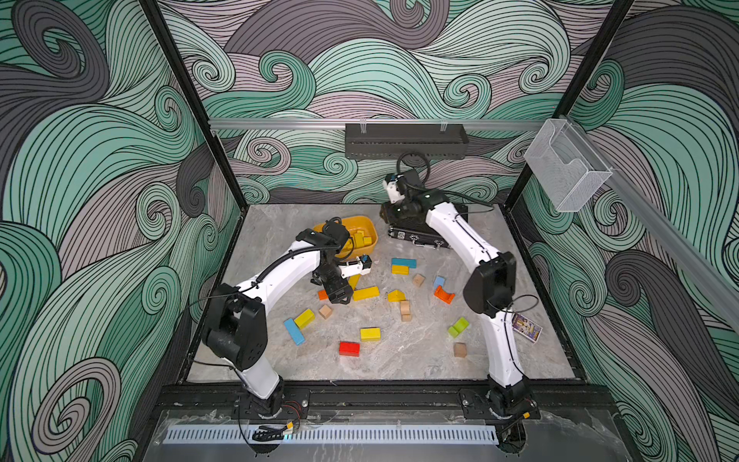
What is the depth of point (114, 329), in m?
0.63
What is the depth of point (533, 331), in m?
0.86
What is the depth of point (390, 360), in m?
0.82
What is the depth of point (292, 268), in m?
0.54
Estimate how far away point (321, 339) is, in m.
0.87
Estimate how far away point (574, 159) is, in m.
0.78
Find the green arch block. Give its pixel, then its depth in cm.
(462, 324), 86.9 cm
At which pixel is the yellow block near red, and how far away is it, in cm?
(368, 334), 85.5 cm
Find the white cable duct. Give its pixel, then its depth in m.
(235, 433), 0.713 m
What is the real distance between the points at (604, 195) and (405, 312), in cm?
66.8
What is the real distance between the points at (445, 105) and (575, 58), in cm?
37.8
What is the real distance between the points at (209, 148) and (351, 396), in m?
0.96
